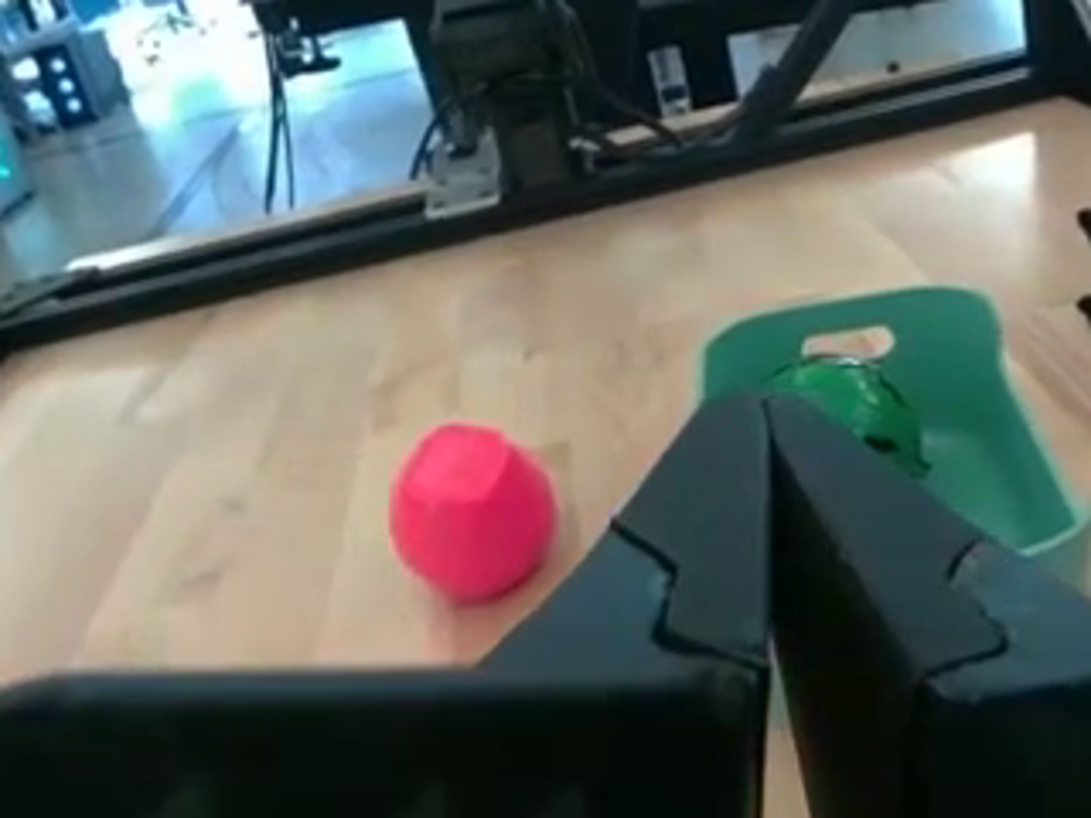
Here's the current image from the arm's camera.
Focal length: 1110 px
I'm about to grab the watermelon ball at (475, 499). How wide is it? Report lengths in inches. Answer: approximately 2.2 in
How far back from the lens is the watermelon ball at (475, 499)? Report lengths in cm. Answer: approximately 36.3 cm
